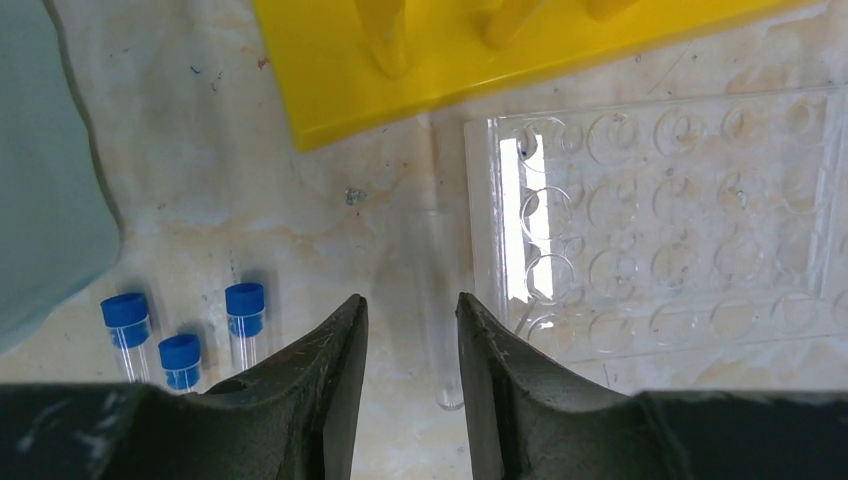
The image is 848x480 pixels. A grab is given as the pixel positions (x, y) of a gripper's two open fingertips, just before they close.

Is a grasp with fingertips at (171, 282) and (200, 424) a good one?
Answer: Yes

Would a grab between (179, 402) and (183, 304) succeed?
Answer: Yes

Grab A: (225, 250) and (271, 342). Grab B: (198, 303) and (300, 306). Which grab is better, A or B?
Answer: B

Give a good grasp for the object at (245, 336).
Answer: [[202, 313], [292, 324]]

